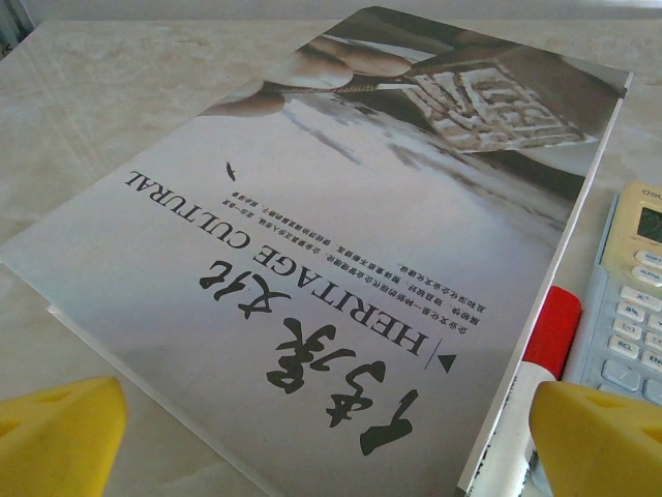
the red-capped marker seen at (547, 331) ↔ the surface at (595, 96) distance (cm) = 13.7
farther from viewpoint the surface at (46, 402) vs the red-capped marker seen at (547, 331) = red-capped marker seen at (547, 331)
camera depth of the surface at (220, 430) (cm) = 10.7
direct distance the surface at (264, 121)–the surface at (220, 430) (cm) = 14.0
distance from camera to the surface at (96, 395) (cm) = 8.3
